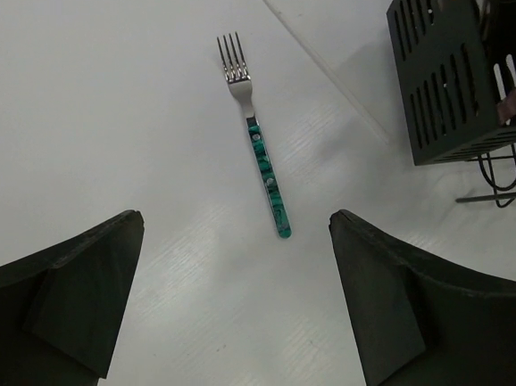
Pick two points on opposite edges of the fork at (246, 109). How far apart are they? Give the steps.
Actual size ≈ 22.1 cm
Endpoints: (226, 36), (282, 237)
Size in the image = √((282 - 226)² + (237 - 36)²) = 209 px
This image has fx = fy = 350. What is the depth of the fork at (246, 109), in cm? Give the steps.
Depth = focal length · actual size / size in the image = 350 · 22.1 / 209 = 37.0 cm
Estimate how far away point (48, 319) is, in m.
0.08
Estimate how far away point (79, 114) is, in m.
0.37
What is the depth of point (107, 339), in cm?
11.5
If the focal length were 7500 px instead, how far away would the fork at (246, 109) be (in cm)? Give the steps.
Depth = focal length · actual size / size in the image = 7500 · 22.1 / 209 = 793.1 cm
